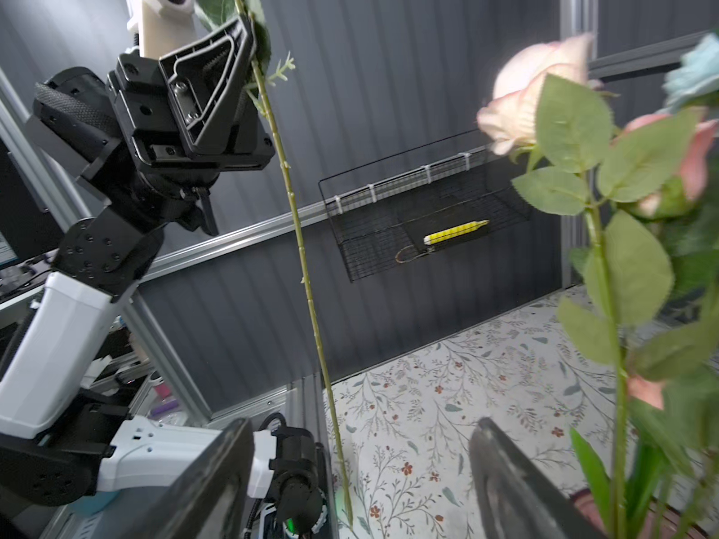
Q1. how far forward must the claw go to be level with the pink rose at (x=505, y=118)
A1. 18.1 cm

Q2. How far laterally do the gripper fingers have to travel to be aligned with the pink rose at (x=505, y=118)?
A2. right: 10.9 cm

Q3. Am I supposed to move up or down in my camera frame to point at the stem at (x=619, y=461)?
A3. down

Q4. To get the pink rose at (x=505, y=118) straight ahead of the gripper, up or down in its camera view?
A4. up

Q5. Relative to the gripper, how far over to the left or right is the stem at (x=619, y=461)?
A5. right: 17.8 cm

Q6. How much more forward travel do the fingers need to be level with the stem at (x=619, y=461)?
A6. 6.4 cm

